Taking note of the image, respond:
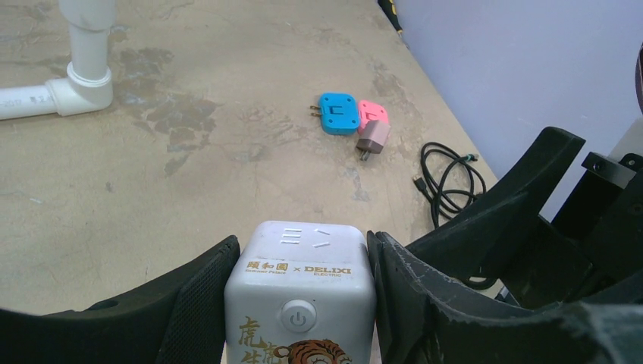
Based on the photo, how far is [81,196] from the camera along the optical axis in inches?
11.60

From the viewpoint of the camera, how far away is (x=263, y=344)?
0.116 meters

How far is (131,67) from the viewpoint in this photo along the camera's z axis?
37.2 cm

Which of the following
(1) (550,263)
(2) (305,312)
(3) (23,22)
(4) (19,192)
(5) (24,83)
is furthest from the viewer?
(3) (23,22)

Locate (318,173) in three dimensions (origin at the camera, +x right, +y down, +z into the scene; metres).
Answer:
(-0.011, -0.016, 0.444)

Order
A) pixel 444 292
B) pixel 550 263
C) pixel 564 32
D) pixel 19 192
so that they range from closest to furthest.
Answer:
pixel 444 292
pixel 550 263
pixel 19 192
pixel 564 32

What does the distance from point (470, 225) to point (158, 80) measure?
0.374 metres

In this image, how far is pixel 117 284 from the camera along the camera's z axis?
11.07 inches

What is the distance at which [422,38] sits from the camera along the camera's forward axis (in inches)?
29.30

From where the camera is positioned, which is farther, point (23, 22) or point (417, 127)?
point (417, 127)

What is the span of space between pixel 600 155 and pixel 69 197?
397mm

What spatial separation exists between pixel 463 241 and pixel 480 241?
11 millimetres

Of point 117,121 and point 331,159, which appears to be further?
point 331,159

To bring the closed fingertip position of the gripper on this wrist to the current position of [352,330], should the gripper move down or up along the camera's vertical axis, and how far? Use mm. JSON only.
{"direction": "down", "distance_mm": 28}

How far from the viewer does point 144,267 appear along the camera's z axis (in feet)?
0.972

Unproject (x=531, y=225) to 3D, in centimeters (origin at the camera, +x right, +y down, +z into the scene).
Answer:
(12.1, 2.4, 19.1)

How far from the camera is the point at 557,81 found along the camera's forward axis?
0.591 meters

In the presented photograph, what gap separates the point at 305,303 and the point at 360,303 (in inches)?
0.77

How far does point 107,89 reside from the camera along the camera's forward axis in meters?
0.309

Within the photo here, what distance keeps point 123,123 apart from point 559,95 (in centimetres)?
70.1

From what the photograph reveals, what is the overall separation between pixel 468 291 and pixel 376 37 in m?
0.676

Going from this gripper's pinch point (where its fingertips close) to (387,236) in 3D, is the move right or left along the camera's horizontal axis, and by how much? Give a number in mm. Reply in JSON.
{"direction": "right", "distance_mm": 34}

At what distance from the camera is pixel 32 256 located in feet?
0.856

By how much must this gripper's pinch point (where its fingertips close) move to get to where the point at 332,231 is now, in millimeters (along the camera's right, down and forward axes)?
(11, -2, 6)

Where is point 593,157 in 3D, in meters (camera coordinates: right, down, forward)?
(0.144, -0.015, 0.174)

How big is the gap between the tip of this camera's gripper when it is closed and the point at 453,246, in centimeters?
9.1

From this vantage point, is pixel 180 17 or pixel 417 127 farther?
pixel 417 127
